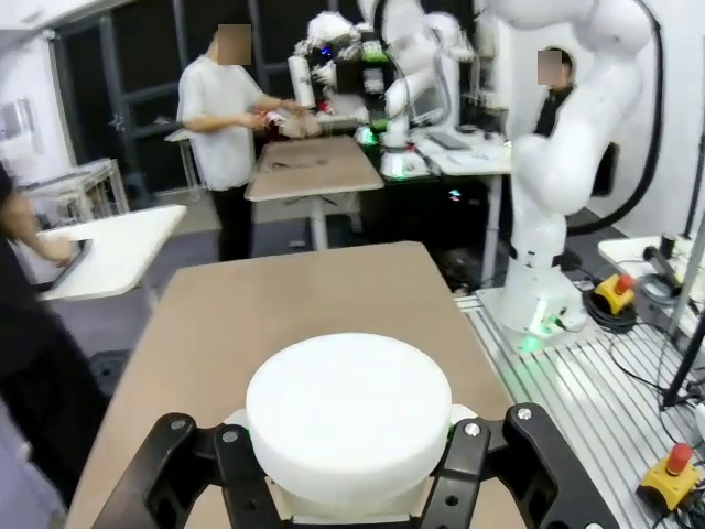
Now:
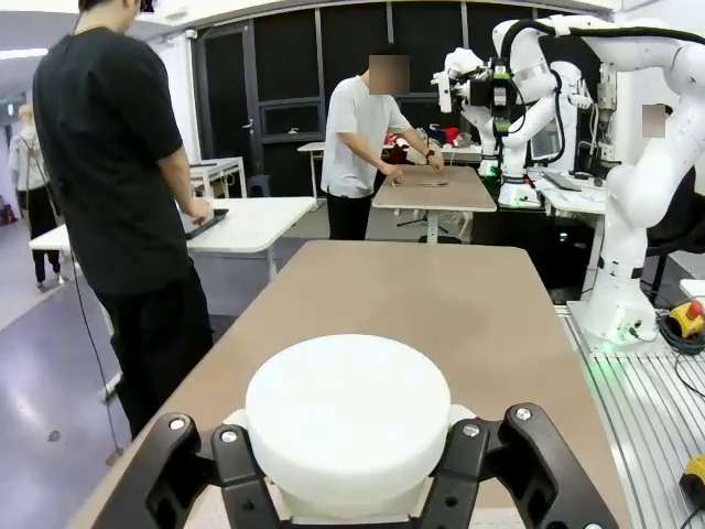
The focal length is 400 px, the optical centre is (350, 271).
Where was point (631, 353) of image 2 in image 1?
[560, 345]
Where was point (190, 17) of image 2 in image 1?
[45, 16]
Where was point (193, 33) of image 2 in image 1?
[50, 33]
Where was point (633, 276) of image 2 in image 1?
[554, 264]
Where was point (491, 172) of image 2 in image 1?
[372, 140]
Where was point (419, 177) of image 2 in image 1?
[296, 157]
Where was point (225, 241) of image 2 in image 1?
[91, 284]
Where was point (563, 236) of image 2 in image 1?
[455, 195]
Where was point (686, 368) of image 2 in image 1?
[623, 351]
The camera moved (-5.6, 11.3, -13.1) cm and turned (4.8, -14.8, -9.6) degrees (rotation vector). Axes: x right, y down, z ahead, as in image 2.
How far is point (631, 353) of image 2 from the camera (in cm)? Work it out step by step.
In image 1: (560, 345)
Lens distortion: too large to triangulate
Estimated depth ≈ 74.5 cm
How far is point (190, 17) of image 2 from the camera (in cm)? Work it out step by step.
In image 1: (45, 16)
Lens distortion: too large to triangulate
Estimated depth ≈ 394.4 cm
